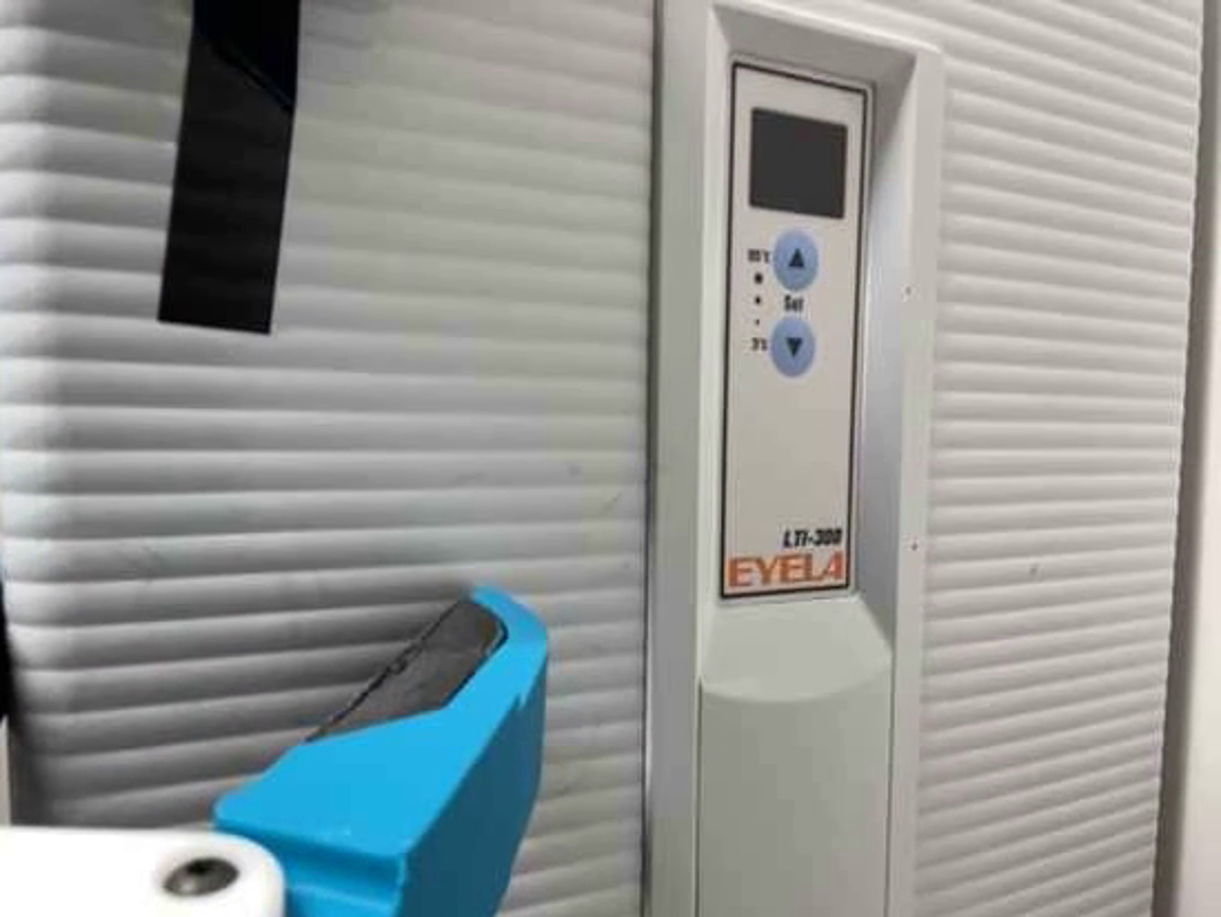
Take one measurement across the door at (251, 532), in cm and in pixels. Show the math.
True size ≈ 10.0 cm
Edge pixels: (1, 532), (644, 532)
Size in the image = 644 - 1 = 643 px
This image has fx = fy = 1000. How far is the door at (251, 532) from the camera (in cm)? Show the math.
Depth = focal length * true size / size in the image = 1000 * 10.0 / 643 = 15.6 cm
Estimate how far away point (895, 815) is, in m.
0.202
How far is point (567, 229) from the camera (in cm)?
16.3
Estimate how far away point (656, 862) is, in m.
0.183
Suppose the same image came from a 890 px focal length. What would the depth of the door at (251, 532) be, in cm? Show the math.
Depth = focal length * true size / size in the image = 890 * 10.0 / 643 = 13.8 cm
